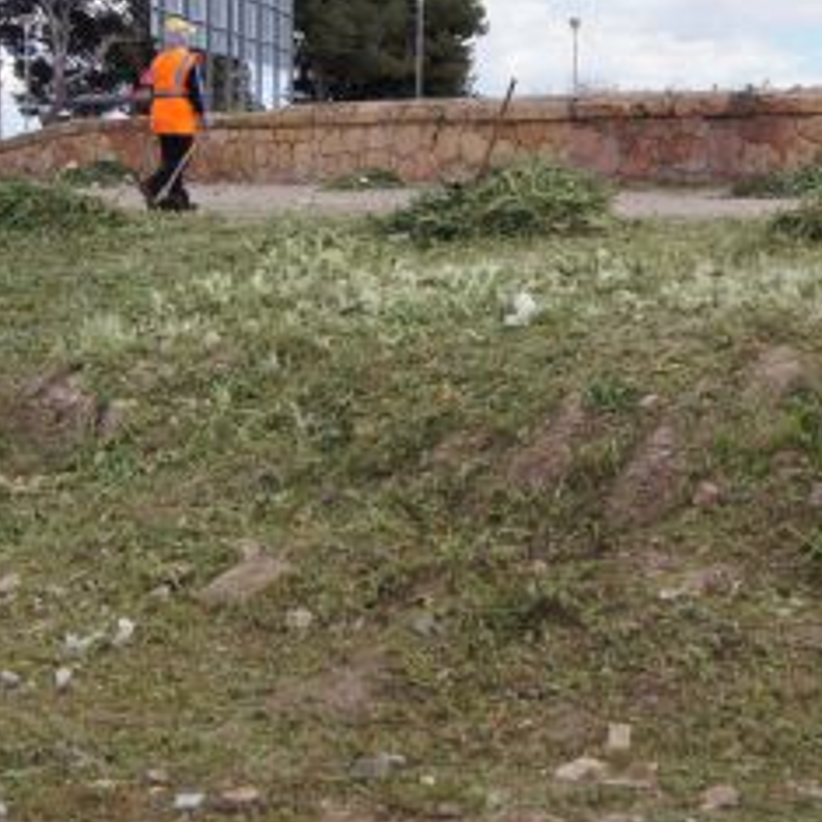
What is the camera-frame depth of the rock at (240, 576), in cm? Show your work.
Edge pixels: (209, 605), (268, 549)
Real size across the view ~ 19.0 cm
Size in pixels = sqrt((268 - 209)**2 + (605 - 549)**2) = 81 px
Focal length ~ 1950 px
Depth = focal length * real size / size in pixels = 1950 * 19.0 / 81 = 457.4 cm
